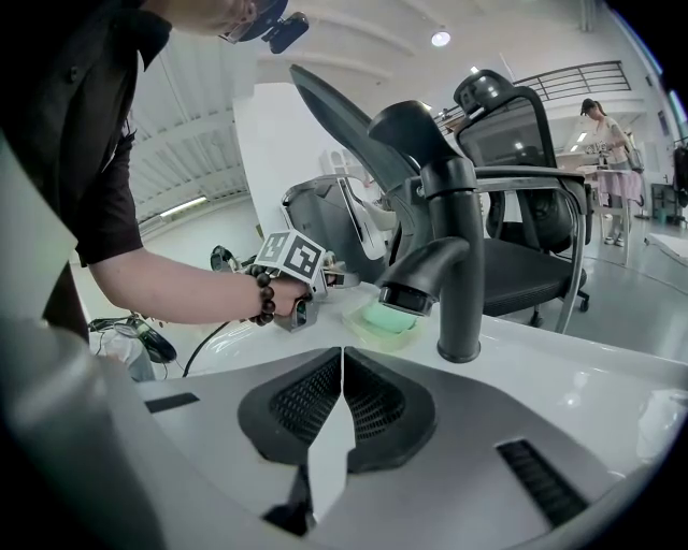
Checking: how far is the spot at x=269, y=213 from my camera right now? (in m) Roughly 1.473m.
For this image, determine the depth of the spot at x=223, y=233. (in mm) Roughly 3733mm.
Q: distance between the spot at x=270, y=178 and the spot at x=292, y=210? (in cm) Roughly 52.4cm.
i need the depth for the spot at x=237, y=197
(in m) Roughly 3.775m.
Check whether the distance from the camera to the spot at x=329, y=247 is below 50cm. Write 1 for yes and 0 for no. 0
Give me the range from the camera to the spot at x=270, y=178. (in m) Roughly 1.426m.
